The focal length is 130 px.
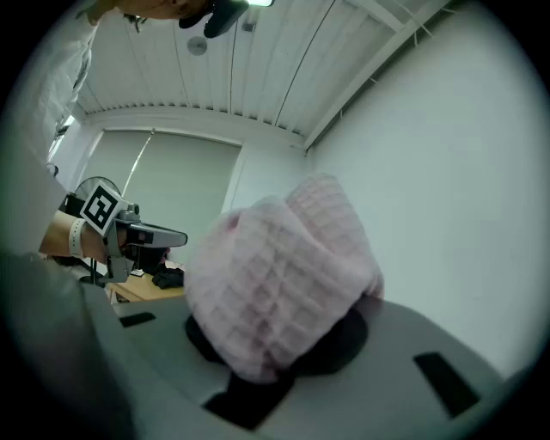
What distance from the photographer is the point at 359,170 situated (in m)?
0.922

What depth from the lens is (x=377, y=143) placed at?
0.751m

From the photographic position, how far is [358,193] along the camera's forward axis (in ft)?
2.962

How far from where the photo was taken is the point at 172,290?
3.357ft

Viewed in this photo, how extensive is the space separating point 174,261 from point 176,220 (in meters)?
0.561

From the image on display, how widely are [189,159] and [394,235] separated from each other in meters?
2.479

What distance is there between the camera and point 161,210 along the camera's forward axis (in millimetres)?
1469

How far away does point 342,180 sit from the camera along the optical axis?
44.09 inches

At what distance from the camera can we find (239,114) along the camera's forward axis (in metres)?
1.666

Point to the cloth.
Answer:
(284, 275)

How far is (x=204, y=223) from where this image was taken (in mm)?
1619

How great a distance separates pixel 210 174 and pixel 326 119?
1730mm

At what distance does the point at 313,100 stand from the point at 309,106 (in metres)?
0.091

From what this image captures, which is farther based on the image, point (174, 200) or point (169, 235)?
point (174, 200)

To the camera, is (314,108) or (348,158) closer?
(348,158)

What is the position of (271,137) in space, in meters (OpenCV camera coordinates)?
(-0.079, -1.238, 1.813)

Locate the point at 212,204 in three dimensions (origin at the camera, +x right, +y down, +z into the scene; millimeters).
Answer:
(-891, -172, 1684)

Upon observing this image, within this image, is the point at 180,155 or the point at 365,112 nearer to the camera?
the point at 365,112
